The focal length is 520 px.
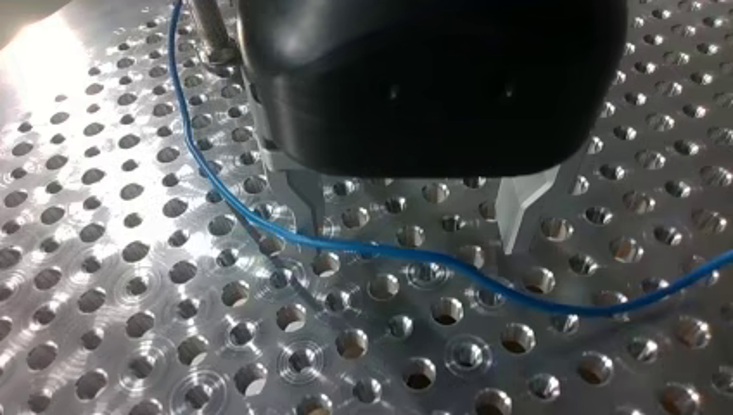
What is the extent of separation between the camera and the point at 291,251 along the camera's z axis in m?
0.168

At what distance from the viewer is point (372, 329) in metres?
0.149

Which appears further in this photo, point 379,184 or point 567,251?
point 379,184

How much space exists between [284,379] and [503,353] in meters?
0.059

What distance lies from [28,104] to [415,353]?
0.203m

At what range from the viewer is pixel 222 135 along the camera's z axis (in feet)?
0.674

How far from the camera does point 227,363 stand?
146 millimetres

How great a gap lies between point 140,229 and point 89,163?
4.5 centimetres

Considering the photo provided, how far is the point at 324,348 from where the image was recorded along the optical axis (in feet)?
0.480

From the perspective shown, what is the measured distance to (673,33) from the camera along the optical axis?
21.7 cm

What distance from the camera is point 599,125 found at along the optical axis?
0.616 ft

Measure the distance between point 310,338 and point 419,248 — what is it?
1.70 inches

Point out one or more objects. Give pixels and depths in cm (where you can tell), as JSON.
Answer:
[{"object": "blue cable", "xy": [415, 255]}, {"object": "perforated worktop", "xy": [106, 260], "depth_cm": 17.3}, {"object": "post", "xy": [208, 28], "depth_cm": 22.2}]

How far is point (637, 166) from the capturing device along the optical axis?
17.4cm

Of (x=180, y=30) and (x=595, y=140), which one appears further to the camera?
(x=180, y=30)

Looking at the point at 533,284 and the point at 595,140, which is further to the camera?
the point at 595,140

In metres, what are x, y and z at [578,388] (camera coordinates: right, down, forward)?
(0.052, 0.042, 0.133)

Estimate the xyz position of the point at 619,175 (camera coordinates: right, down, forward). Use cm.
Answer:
(8.2, -1.6, 17.5)
